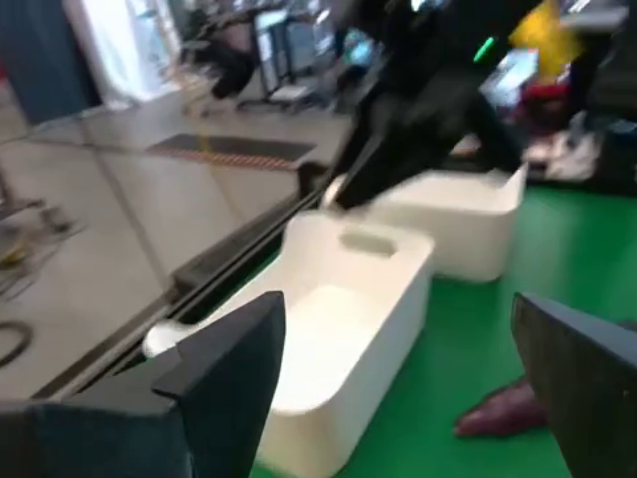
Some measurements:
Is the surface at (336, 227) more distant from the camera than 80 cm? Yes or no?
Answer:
no
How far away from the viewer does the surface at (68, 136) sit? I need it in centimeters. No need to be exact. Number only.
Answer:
449
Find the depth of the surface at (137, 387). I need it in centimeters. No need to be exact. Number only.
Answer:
6
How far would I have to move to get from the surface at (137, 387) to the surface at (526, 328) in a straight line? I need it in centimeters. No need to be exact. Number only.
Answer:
8
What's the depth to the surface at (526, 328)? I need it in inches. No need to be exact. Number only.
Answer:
4
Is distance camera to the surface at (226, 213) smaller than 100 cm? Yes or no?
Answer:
no
